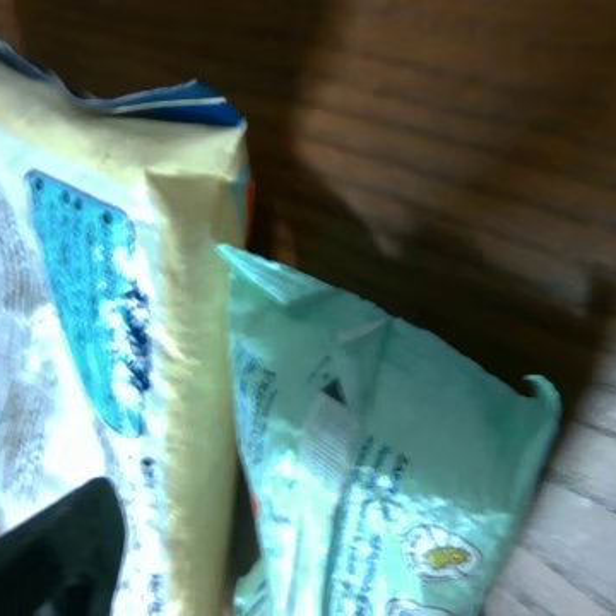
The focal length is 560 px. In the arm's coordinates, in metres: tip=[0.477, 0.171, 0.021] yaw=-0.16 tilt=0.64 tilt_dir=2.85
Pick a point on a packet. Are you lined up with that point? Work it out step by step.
Packet: at (394, 444)
Where the gripper would land if lowered vertically: (366, 509)
Gap right in the image ≈ 0.001 m
Gap up in the image ≈ 0.011 m
Image right, in the arm's axes = (cos(yaw), sin(yaw)) = (cos(-0.16), sin(-0.16)) = (0.987, -0.159)
Image up, in the arm's axes = (-sin(yaw), cos(yaw)) = (0.159, 0.987)
Move = gap right × image right + gap up × image up = 0.001 × (0.987, -0.159) + 0.011 × (0.159, 0.987) = (0.003, 0.011) m
Goal = tip + move = (0.477, 0.171) + (0.003, 0.011) = (0.480, 0.182) m
Distance to move = √(0.003² + 0.011²) = 0.011 m
Lined up (within 0.02 m)? 0.011 < 0.02, so yes
